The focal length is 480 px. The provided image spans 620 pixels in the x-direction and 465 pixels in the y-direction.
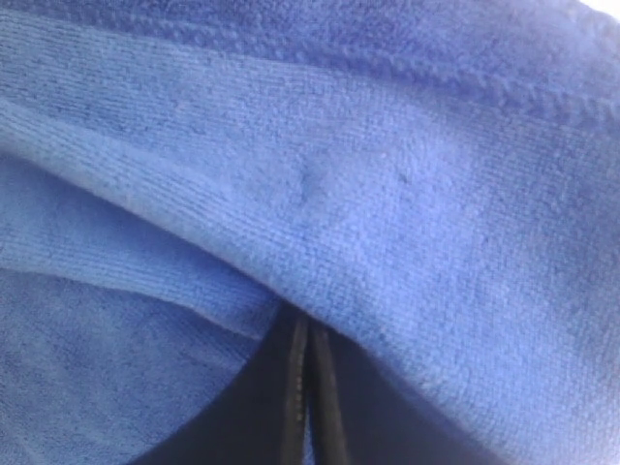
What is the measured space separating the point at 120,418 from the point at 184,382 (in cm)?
2.2

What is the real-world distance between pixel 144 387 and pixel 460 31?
0.378 feet

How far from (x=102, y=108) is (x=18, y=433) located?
0.099 meters

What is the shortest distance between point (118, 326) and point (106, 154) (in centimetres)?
4.9

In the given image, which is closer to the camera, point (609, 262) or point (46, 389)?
point (609, 262)

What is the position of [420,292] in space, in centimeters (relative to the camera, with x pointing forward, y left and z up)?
(9.9, -2.3, -1.6)

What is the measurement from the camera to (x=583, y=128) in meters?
0.095

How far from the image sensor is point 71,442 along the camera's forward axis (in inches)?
5.32

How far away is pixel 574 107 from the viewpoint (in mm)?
93

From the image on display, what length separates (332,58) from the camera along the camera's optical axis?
10.0cm

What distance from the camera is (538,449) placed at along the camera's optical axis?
0.331 ft

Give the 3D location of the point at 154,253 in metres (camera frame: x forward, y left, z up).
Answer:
(0.111, 0.036, -0.009)

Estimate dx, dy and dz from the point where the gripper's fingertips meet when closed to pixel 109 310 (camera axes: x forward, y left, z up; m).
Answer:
(0.005, 0.051, 0.007)

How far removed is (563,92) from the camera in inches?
3.66

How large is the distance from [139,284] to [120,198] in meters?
0.022

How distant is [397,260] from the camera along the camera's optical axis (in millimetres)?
99

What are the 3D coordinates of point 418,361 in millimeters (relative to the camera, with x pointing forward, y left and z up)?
(97, -22, -30)

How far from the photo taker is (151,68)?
104 millimetres

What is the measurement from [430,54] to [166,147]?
0.059 meters

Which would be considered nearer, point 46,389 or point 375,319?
point 375,319

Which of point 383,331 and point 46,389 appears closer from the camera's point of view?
point 383,331

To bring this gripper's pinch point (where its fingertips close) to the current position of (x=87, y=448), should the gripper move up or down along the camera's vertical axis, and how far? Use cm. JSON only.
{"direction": "down", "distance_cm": 3.4}

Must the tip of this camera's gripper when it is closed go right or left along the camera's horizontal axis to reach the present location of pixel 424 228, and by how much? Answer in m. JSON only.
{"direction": "right", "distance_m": 0.025}

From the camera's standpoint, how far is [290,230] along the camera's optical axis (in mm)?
98

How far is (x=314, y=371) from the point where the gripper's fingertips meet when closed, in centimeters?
2.8
